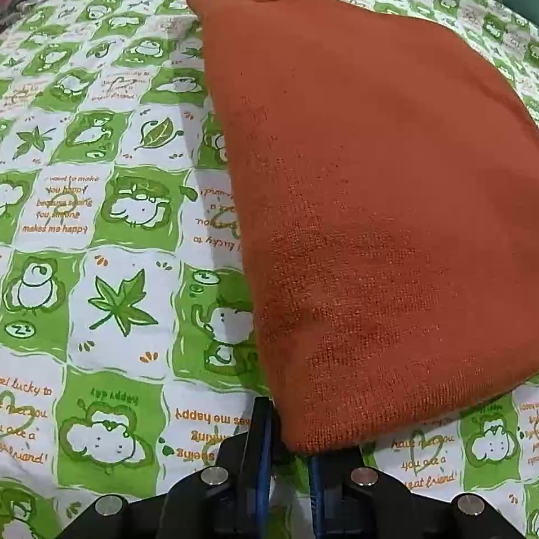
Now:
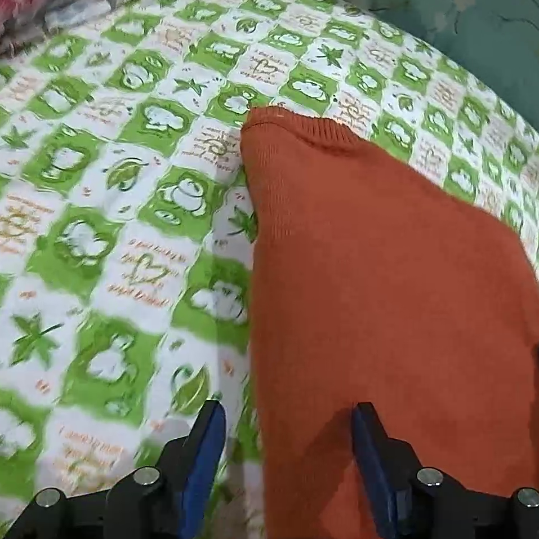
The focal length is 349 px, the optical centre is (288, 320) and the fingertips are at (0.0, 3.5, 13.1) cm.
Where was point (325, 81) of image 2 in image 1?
out of view
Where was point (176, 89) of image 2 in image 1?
[130, 7]
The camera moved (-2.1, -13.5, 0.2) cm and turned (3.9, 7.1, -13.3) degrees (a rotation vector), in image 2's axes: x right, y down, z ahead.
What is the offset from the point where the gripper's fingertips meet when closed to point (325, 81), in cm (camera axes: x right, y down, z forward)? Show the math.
In image 1: out of view, so can't triangulate
Estimated depth ≈ 23.4 cm
Right of the camera ≈ 3.0 cm
Down from the camera ≈ -19.4 cm
Offset = (right, down, depth) - fingertips = (3.0, -19.4, 23.4) - (0.0, 3.5, 13.1) = (3.0, -22.9, 10.3) cm
If I closed now, would that point be between the fingertips? no
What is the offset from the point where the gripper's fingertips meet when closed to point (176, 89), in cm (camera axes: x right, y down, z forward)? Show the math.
In image 1: (130, 7)
Lens distortion: too large to triangulate
Estimated depth ≈ 19.3 cm
Right of the camera ≈ -7.7 cm
Down from the camera ≈ -16.0 cm
Offset = (right, down, depth) - fingertips = (-7.7, -16.0, 19.3) - (0.0, 3.5, 13.1) = (-7.7, -19.5, 6.2) cm
If I closed now, would that point be between the fingertips? no
